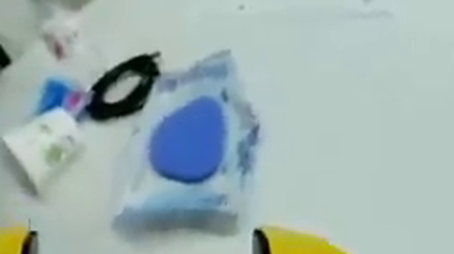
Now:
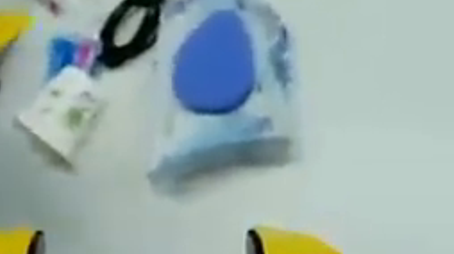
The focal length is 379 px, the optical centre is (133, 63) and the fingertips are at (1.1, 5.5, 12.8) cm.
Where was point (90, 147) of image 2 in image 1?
[61, 183]
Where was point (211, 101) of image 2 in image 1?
[179, 170]
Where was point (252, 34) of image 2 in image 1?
[228, 124]
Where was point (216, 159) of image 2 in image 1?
[172, 219]
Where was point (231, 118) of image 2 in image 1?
[193, 189]
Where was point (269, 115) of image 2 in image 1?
[226, 193]
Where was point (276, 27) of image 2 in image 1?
[250, 123]
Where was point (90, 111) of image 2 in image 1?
[68, 152]
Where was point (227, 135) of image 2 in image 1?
[187, 201]
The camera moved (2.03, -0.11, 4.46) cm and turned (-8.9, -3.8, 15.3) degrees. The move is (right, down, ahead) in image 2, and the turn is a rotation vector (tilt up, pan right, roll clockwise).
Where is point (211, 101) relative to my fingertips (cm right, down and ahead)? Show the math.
Match in image 1: (179, 170)
Lens distortion: too large to triangulate
Estimated depth ≈ 28.4 cm
Right of the camera ≈ 6.0 cm
Down from the camera ≈ 2.8 cm
Offset = (right, down, depth) - fingertips = (6.0, 2.8, 28.4) - (1.1, 5.5, 12.8) = (4.9, -2.7, 15.6) cm
Between the fingers? no
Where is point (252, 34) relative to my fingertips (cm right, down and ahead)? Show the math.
Match in image 1: (228, 124)
Lens distortion: small
Corrected for the turn = (228, 124) rotated by (8.9, 3.8, -15.3) degrees = (259, 35)
Shift in x = 259 - 252 = 7 px, too small to triangulate
Estimated depth ≈ 29.6 cm
Right of the camera ≈ 9.7 cm
Down from the camera ≈ -2.4 cm
Offset = (right, down, depth) - fingertips = (9.7, -2.4, 29.6) - (1.1, 5.5, 12.8) = (8.6, -7.9, 16.8) cm
Between the fingers? no
